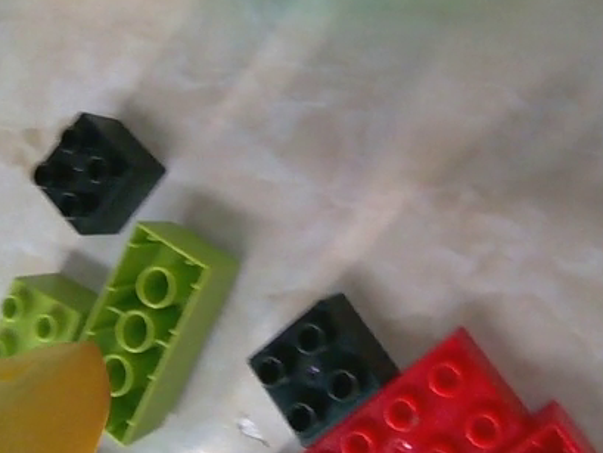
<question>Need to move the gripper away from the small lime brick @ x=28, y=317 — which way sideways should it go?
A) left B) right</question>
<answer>B</answer>
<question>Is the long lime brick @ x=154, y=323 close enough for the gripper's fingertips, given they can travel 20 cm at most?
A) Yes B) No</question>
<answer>A</answer>
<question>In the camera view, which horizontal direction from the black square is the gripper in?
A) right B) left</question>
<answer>A</answer>
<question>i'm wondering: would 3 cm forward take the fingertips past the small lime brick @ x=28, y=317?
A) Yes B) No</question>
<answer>B</answer>
